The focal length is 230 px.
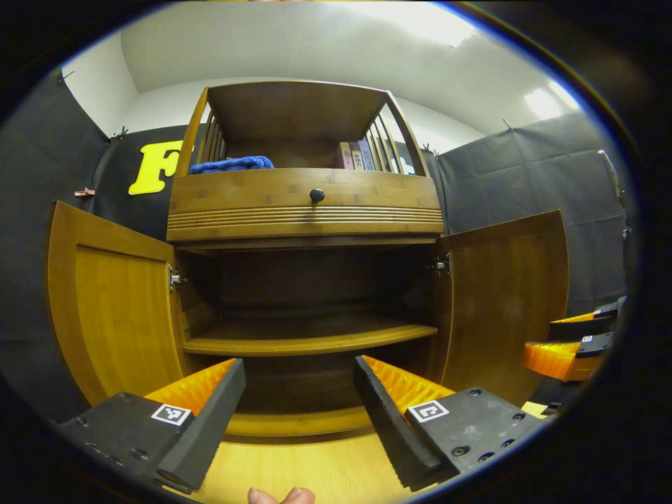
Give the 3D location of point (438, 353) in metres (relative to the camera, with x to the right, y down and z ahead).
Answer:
(0.238, 0.248, 0.412)

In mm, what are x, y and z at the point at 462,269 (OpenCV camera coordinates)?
(242, 36, 376)

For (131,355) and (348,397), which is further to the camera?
(348,397)

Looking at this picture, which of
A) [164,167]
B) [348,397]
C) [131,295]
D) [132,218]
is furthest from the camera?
[164,167]

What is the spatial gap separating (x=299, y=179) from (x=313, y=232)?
0.12 metres

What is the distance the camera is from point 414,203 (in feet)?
1.47

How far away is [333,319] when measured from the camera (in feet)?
2.04

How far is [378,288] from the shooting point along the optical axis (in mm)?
788

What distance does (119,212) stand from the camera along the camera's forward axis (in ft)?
1.93

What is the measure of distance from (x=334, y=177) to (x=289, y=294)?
18.52 inches

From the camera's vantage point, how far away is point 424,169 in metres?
0.48

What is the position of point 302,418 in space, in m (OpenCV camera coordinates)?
(-0.061, 0.506, 0.436)

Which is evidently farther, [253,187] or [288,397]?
[288,397]

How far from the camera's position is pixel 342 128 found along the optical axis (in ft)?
2.51

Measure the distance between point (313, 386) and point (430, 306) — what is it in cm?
50.1

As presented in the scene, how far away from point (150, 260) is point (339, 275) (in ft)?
1.96

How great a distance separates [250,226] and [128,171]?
2.896 feet

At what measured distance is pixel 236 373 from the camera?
11.2 cm

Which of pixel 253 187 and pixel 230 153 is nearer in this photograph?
pixel 253 187

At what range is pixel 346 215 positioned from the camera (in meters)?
0.41

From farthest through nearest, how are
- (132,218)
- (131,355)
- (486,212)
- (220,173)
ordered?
(486,212) → (132,218) → (220,173) → (131,355)

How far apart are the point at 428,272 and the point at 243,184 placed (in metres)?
0.45

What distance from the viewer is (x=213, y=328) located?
500 mm
